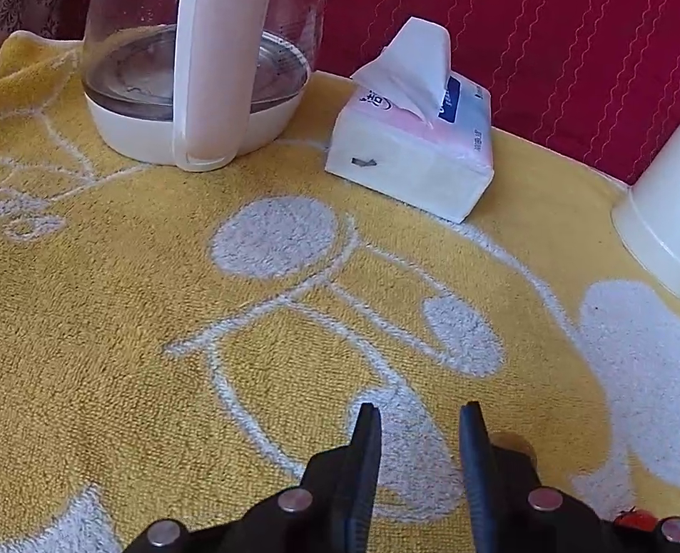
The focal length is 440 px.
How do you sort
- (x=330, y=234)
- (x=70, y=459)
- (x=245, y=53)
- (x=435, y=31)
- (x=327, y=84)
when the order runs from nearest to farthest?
(x=70, y=459), (x=245, y=53), (x=330, y=234), (x=435, y=31), (x=327, y=84)

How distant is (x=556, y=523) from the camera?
63mm

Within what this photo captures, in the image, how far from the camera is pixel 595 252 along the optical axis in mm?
285

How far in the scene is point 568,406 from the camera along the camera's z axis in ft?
0.59

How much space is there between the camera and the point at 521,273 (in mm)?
240

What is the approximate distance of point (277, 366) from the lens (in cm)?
16.2

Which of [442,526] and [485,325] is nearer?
[442,526]

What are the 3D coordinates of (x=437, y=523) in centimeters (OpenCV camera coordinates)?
(3.2, 8.8, 13.6)

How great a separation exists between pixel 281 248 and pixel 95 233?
0.09m

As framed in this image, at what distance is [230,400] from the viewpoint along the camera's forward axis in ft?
0.49

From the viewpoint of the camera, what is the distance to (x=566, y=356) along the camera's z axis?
0.20 m

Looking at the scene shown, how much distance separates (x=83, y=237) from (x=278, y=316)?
0.10 m

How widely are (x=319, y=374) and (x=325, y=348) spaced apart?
1.1 cm

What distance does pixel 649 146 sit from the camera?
2.025 ft

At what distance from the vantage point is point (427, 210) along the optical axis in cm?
25.6

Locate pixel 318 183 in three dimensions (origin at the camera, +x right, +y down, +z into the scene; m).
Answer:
(-0.013, -0.053, 0.250)

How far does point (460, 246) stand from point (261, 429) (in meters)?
0.15

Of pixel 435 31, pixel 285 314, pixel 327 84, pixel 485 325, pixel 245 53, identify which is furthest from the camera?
pixel 327 84

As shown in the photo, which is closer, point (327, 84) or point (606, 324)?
point (606, 324)

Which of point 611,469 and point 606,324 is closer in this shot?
point 611,469

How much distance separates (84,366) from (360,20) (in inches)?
23.70

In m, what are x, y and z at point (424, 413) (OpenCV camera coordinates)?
(0.032, 0.053, 0.163)

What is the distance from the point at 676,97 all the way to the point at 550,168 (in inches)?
20.41
